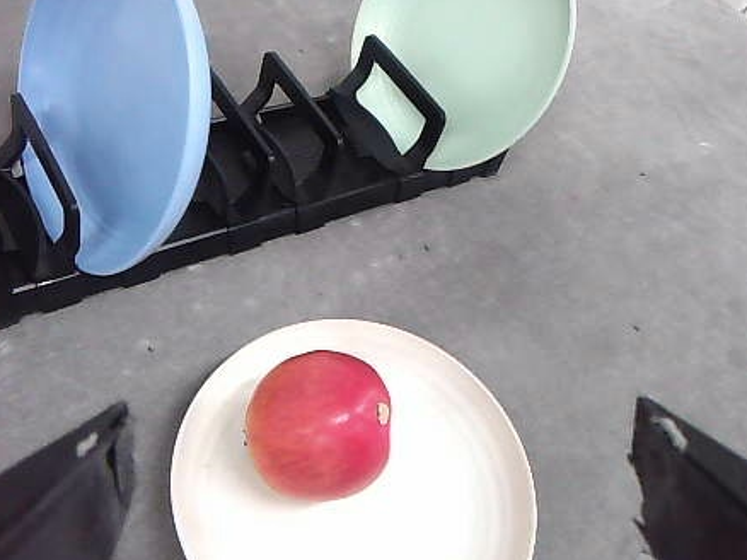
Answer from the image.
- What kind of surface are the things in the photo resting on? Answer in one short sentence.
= They are resting on a plain grey surface.
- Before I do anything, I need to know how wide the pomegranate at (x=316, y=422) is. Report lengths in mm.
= 75
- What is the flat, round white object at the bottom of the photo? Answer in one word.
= Plate
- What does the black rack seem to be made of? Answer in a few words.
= Black plastic, it seems
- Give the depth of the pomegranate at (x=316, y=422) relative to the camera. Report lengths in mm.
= 393
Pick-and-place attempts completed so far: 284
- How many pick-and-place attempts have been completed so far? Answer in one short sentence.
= So far, 284 attempts have been completed.
